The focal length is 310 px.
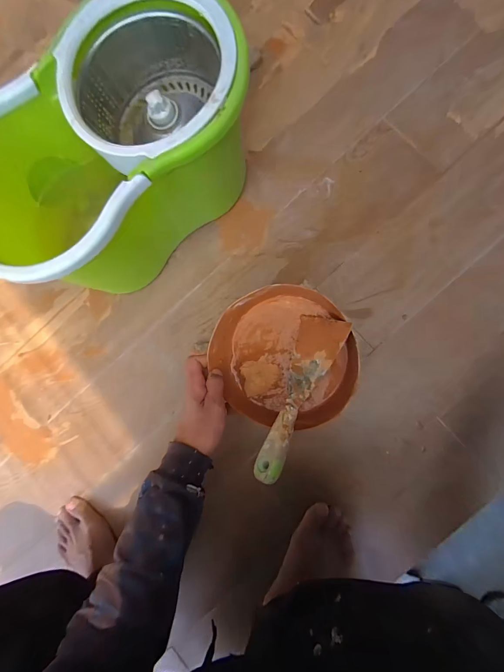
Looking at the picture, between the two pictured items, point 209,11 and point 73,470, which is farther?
point 73,470

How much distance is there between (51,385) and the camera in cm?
61.0

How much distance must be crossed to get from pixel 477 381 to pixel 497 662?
1.180 ft

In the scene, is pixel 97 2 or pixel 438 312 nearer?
pixel 97 2

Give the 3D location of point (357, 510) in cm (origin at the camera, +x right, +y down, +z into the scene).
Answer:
(17.8, 29.4, 53.0)

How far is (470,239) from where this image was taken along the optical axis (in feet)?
1.75

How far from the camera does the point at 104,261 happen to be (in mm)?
612

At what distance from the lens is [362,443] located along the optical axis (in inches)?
21.31

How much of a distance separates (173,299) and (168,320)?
0.04 metres

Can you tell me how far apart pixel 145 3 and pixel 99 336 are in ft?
1.61

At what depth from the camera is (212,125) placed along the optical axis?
0.37m

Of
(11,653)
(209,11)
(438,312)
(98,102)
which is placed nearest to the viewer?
(11,653)

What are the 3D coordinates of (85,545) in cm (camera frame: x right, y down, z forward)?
(-28.4, 35.7, 53.4)

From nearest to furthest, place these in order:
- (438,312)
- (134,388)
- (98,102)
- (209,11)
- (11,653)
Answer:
1. (11,653)
2. (209,11)
3. (98,102)
4. (438,312)
5. (134,388)

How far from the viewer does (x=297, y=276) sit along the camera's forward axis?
1.883 ft

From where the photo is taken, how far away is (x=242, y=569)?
50.8cm

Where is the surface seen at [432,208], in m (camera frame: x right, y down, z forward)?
(0.316, -0.223, 0.548)

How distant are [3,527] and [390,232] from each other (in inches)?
35.49

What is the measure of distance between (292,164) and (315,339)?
1.259ft

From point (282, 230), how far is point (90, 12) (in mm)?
384

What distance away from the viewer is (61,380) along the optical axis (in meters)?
0.61

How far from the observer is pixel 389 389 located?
54.7cm

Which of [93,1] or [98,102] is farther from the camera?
[98,102]
